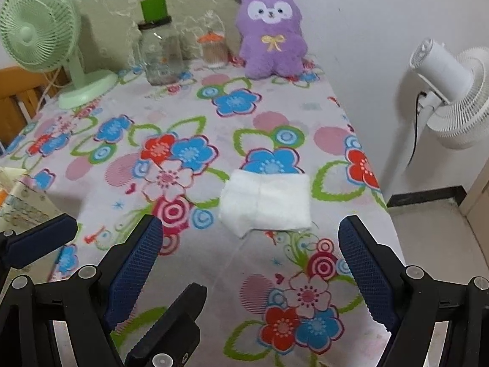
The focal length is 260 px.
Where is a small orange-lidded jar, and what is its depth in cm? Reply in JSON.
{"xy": [213, 48], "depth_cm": 53.5}
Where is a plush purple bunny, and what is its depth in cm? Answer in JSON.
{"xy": [271, 31], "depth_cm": 47.2}
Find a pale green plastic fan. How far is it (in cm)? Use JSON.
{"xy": [43, 37], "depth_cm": 35.3}
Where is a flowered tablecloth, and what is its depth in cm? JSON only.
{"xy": [176, 130], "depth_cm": 39.1}
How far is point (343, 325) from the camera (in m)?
0.17
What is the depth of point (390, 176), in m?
0.92
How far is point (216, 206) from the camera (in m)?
0.28
